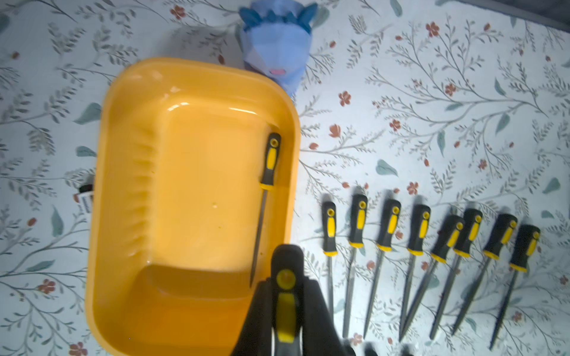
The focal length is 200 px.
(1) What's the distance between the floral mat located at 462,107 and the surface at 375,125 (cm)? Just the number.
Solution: 12.5
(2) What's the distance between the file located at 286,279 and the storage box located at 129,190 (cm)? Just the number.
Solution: 18.5
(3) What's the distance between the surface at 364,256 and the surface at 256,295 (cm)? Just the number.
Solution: 21.5
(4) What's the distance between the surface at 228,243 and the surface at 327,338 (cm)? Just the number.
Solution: 19.6
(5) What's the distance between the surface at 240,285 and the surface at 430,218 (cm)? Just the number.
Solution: 25.8
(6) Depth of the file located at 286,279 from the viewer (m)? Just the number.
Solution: 0.081
